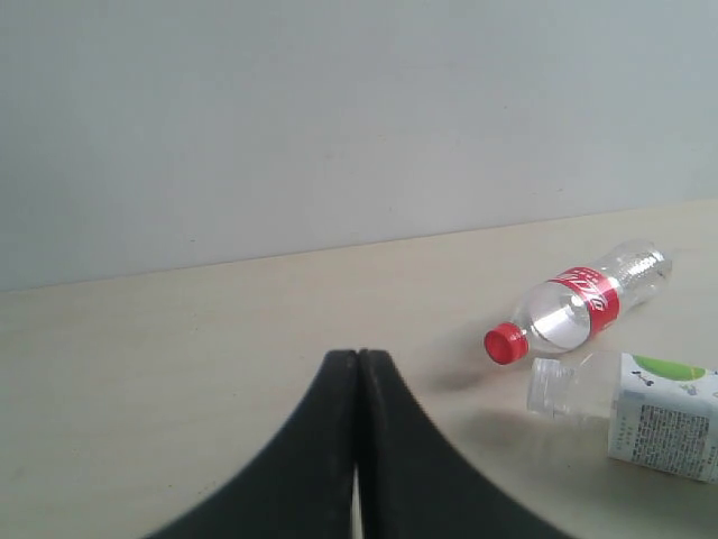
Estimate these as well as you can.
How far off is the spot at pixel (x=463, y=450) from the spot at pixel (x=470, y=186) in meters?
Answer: 0.409
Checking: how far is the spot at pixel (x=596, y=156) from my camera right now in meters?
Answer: 0.751
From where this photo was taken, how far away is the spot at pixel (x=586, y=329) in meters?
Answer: 0.471
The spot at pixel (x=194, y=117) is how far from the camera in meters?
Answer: 0.608
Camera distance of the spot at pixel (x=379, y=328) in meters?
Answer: 0.542
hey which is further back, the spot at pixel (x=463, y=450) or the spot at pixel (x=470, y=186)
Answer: spot at pixel (x=470, y=186)
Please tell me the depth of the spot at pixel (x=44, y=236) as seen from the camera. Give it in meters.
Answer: 0.636
